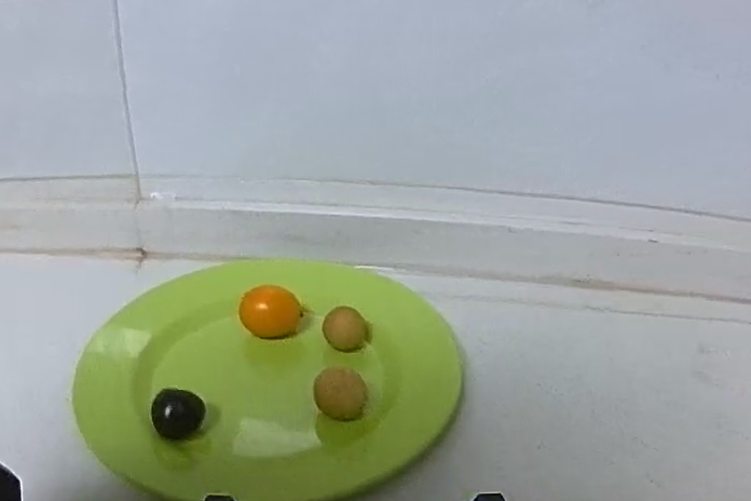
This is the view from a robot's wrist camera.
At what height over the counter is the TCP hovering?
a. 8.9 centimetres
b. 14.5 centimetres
b. 14.5 centimetres
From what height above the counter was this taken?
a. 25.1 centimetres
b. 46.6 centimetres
a. 25.1 centimetres
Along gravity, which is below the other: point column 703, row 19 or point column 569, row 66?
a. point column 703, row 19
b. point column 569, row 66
b. point column 569, row 66
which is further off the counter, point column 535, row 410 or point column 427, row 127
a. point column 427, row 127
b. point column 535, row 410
a. point column 427, row 127
